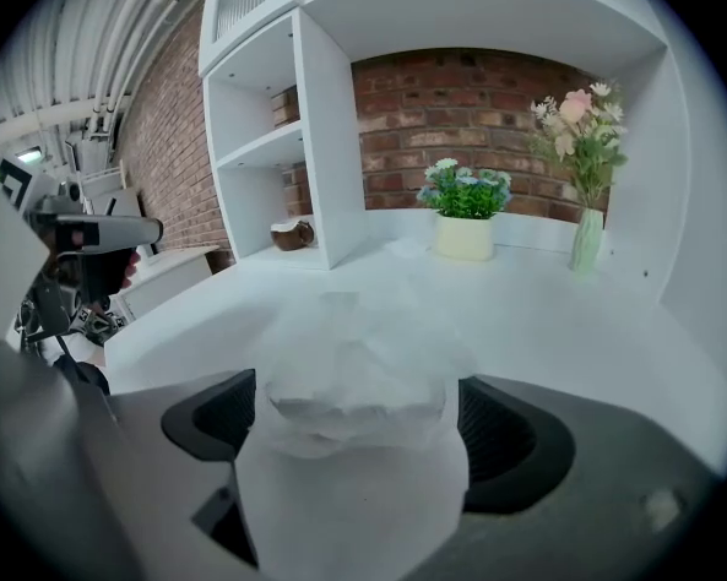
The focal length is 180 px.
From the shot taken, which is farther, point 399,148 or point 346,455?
point 399,148

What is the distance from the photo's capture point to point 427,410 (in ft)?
0.371

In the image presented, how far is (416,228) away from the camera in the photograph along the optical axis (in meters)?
0.457

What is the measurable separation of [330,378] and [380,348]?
0.052 metres

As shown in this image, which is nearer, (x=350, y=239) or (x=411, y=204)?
(x=350, y=239)

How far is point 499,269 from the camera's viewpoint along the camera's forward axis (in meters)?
0.283

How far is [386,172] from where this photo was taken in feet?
1.598

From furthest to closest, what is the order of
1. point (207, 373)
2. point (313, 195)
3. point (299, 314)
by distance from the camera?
point (313, 195) > point (299, 314) > point (207, 373)

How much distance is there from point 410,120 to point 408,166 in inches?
5.13

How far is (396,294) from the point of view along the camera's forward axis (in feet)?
0.791

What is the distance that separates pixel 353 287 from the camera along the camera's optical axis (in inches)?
10.45

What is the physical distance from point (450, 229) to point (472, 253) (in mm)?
61

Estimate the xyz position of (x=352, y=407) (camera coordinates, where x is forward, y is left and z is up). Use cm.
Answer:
(12.0, 0.7, -8.4)

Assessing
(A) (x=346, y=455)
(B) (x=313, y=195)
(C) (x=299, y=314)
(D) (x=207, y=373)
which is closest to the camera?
(A) (x=346, y=455)

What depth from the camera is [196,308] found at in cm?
24.3

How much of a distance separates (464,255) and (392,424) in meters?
0.319

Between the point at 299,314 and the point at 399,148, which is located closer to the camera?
the point at 299,314

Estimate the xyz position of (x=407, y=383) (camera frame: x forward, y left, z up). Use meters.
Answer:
(0.134, -0.034, -0.071)

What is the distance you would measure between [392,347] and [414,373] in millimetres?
33

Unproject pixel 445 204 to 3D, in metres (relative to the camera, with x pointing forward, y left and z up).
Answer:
(0.327, -0.162, 0.168)

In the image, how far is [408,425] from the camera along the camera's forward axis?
105mm

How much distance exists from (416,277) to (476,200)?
191 millimetres

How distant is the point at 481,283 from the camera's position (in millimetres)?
247
